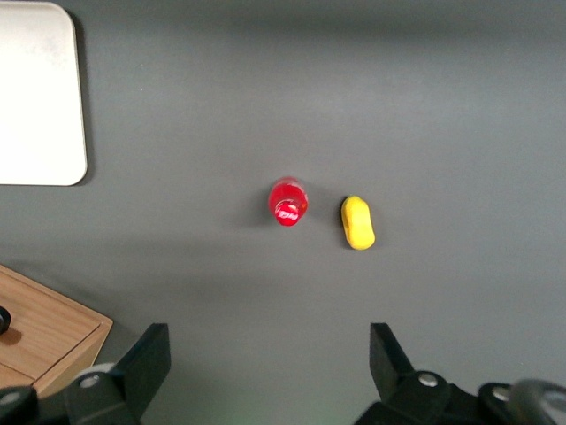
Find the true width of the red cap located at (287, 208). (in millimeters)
25 millimetres.

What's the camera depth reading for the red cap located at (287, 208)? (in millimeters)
374 millimetres.

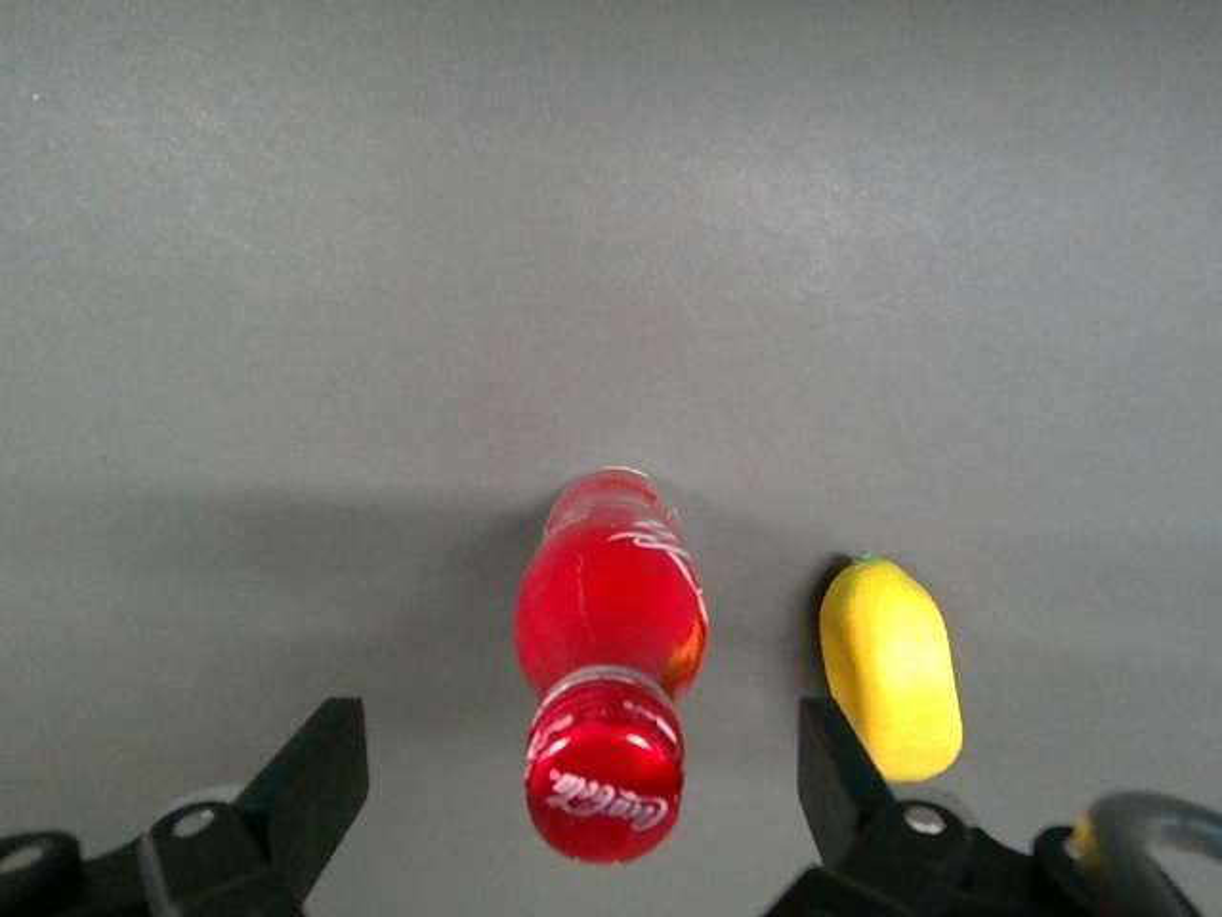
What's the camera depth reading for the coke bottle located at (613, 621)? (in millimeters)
158 millimetres.

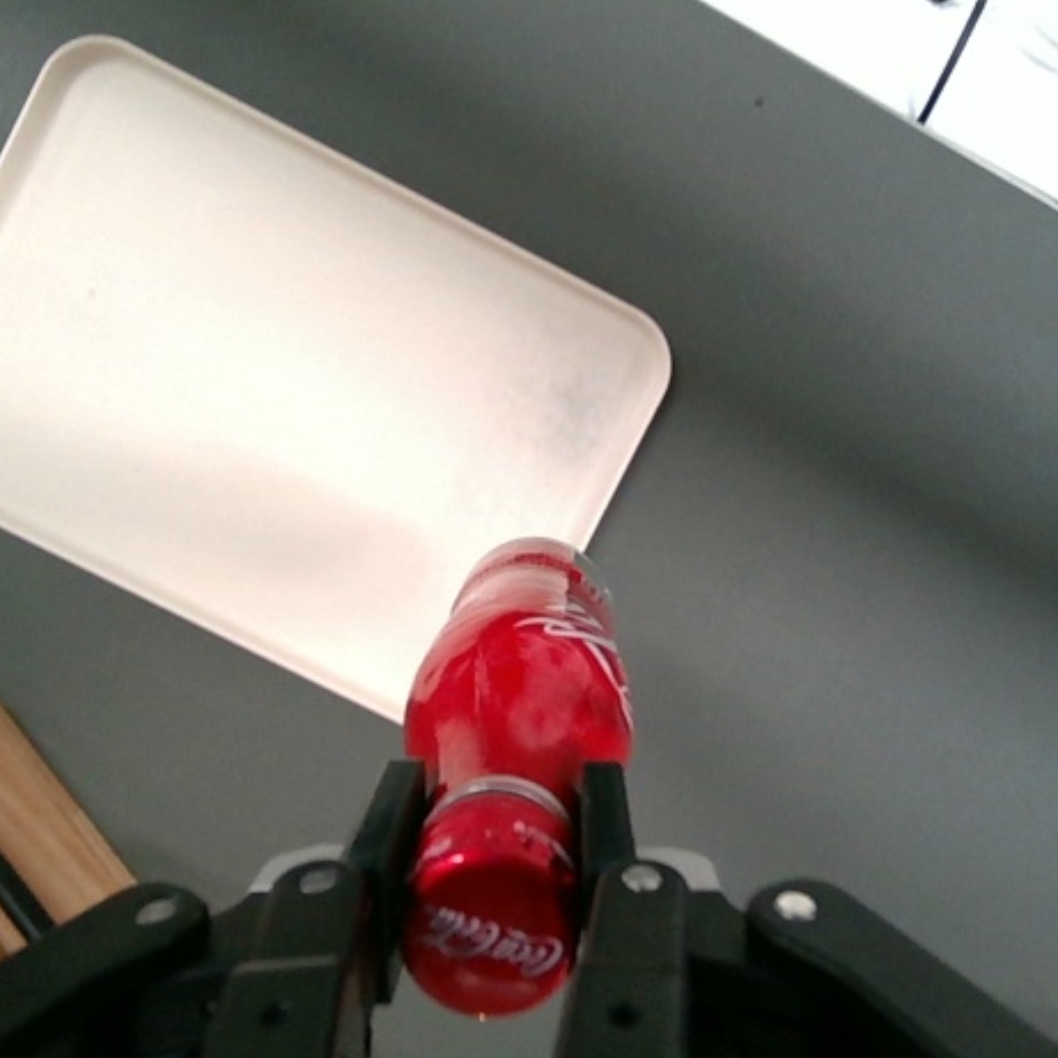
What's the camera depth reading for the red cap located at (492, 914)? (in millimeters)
120 millimetres.

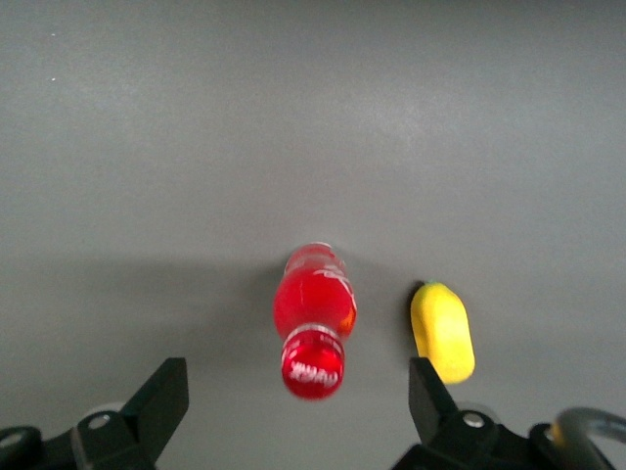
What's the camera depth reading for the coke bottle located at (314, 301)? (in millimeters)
200 millimetres.

